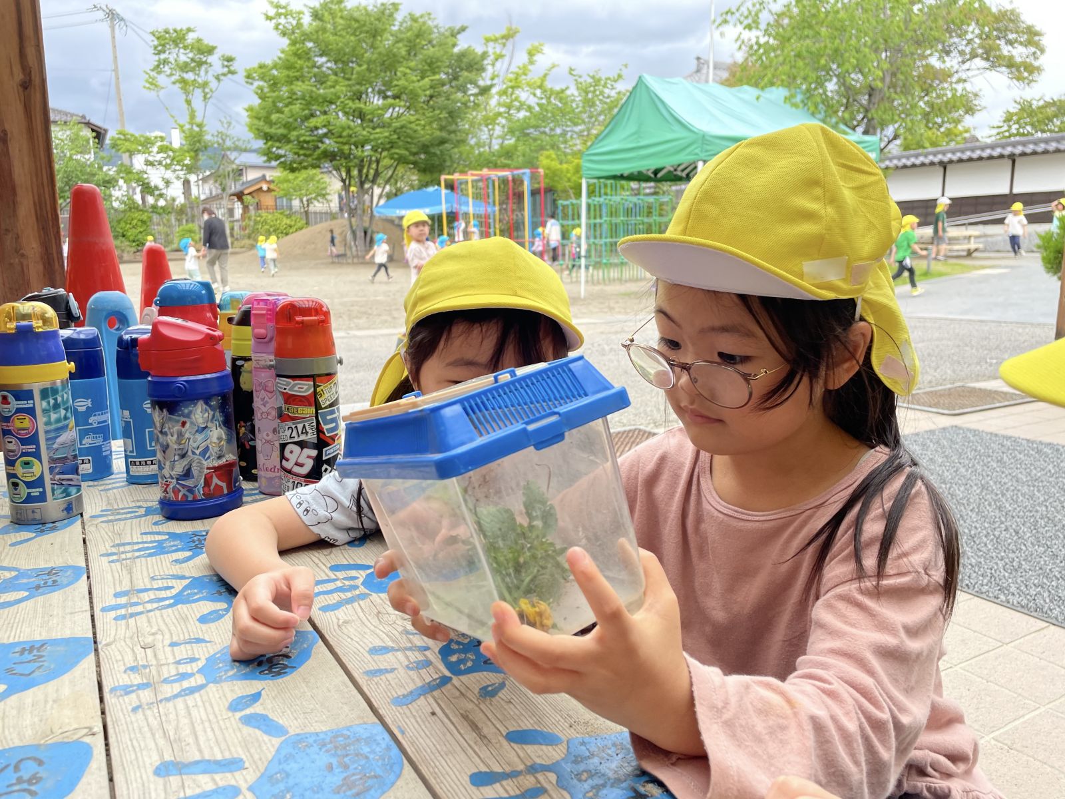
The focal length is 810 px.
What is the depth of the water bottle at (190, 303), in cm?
203.5
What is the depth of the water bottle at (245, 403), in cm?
183.2
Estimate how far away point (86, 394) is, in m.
1.91
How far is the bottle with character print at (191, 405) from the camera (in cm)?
155.1
